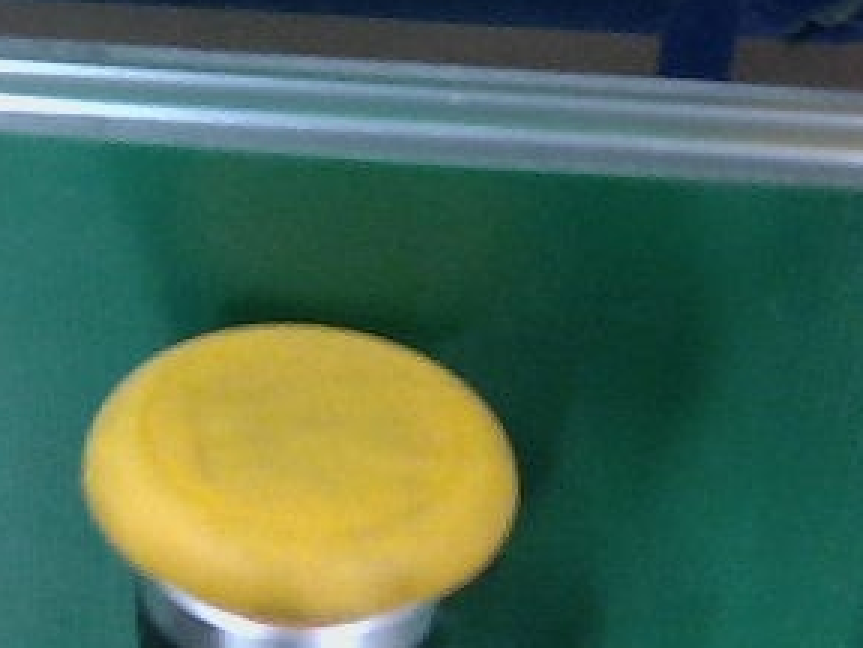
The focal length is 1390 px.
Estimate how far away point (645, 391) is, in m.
0.14
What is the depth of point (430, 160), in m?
0.13
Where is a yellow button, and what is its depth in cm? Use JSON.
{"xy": [304, 475], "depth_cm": 12.9}
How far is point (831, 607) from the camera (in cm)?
14.9
